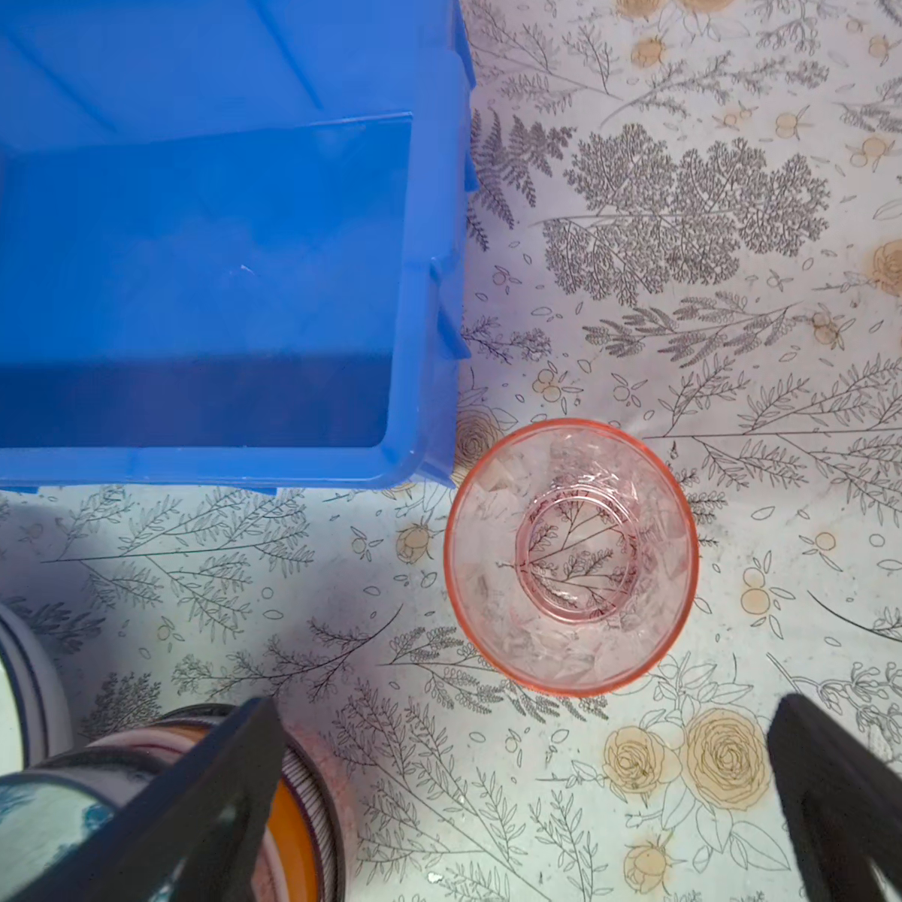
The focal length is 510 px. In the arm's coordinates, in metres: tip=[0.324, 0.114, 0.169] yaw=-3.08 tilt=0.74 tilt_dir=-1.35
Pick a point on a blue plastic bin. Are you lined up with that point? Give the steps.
Blue plastic bin: at (140, 201)
Spot straight below the gripper: (566, 643)
Error right in the image ≈ -0.272 m
Error up in the image ≈ 0.254 m
Image right, in the arm's axes = (cos(yaw), sin(yaw)) = (cos(-3.08), sin(-3.08)) = (-0.998, -0.062)
Image up, in the arm's axes = (-sin(yaw), cos(yaw)) = (0.062, -0.998)
Move = error right × image right + error up × image up = -0.272 × (-0.998, -0.062) + 0.254 × (0.062, -0.998) = (0.287, -0.237) m
Target = tip + move = (0.324, 0.114) + (0.287, -0.237) = (0.611, -0.123) m
Length of the move = √(0.287² + (-0.237)²) = 0.372 m
Lined up (within 0.02 m)? 0.372 ≥ 0.02, so no
